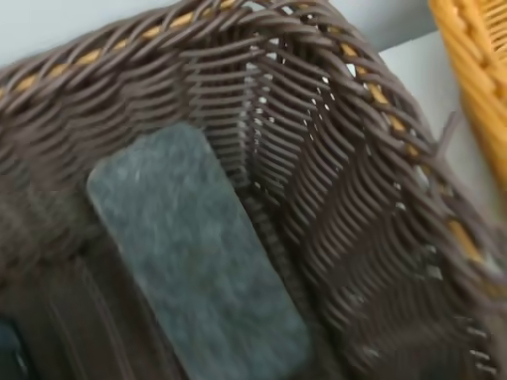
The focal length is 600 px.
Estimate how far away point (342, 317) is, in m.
0.28
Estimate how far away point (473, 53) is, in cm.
24.4
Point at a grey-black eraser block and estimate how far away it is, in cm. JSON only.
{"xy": [199, 259], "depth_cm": 27.1}
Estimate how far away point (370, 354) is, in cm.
26.8
